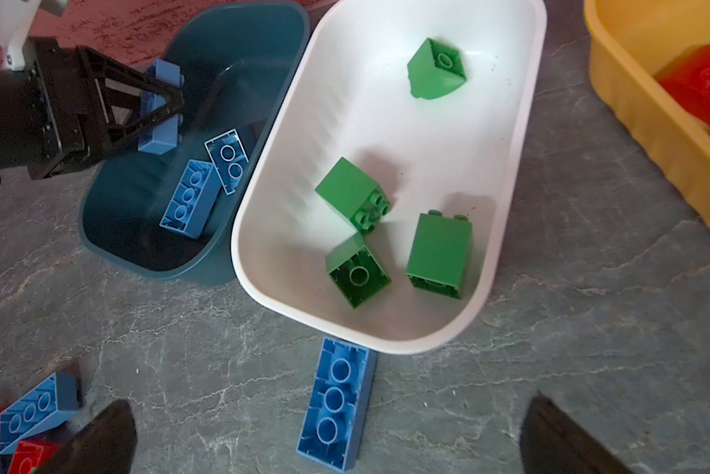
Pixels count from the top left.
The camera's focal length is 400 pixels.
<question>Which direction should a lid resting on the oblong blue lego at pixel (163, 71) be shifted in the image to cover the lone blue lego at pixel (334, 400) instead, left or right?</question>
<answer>right</answer>
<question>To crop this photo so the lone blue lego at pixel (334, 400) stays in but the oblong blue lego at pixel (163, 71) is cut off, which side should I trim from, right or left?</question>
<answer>left</answer>
